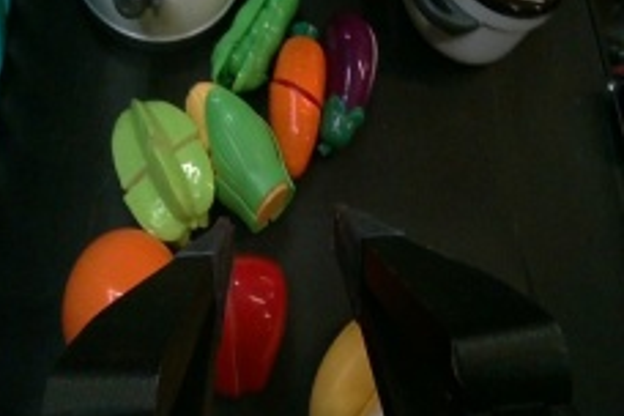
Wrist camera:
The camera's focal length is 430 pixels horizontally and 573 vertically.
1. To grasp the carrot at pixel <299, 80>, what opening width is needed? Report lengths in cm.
Around 3.2 cm.
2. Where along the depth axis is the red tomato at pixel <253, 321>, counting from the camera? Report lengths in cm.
Around 20.7 cm.
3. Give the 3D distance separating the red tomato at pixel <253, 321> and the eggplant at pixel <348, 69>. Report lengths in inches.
Around 5.4 in.
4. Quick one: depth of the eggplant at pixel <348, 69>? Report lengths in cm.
Around 27.8 cm.
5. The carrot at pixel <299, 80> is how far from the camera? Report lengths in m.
Around 0.265 m.
